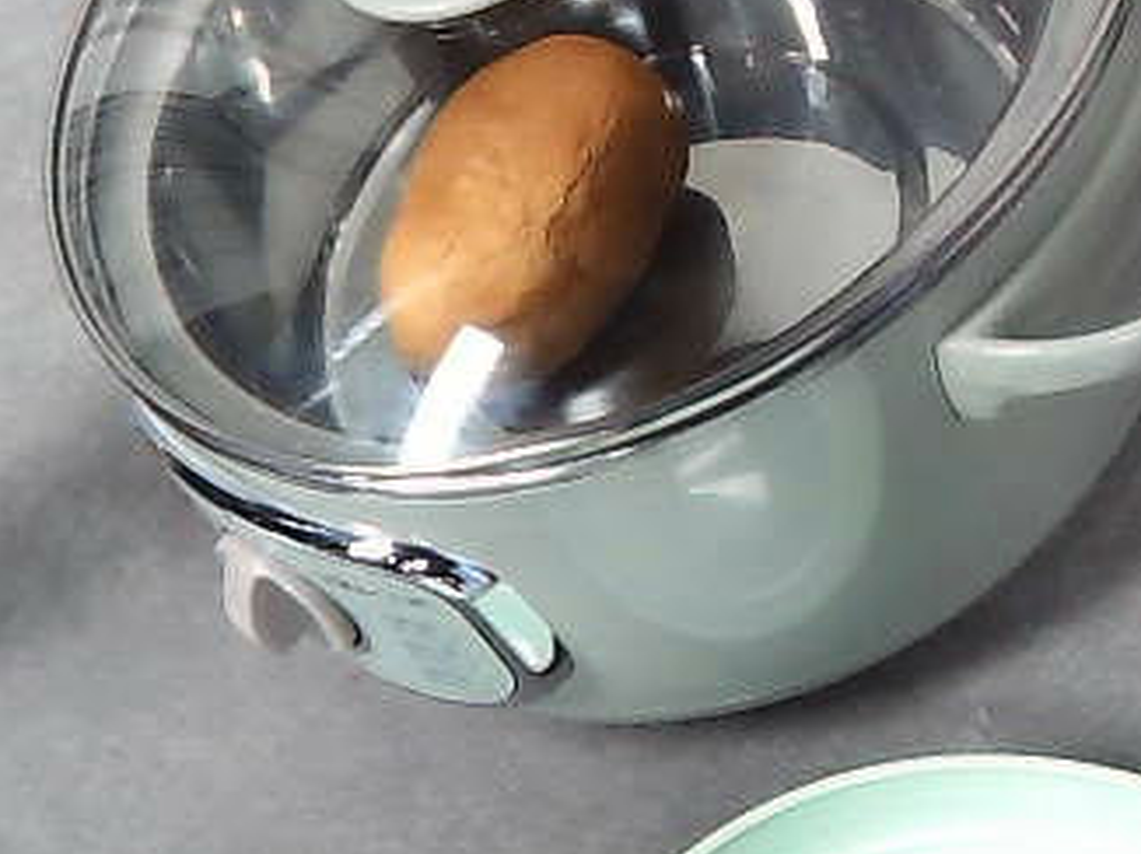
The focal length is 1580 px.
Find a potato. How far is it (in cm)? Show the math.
Position in the image: (551, 162)
Opposite edges: (482, 327), (602, 40)
Size in pixels = sqrt((602 - 482)^2 + (327 - 40)^2) = 311 px
Actual size: about 7.3 cm
Depth = focal length * actual size / size in pixels = 1580 * 7.3 / 311 = 37.1 cm
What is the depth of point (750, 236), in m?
0.43
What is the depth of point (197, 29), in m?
0.40
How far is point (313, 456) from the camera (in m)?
0.31
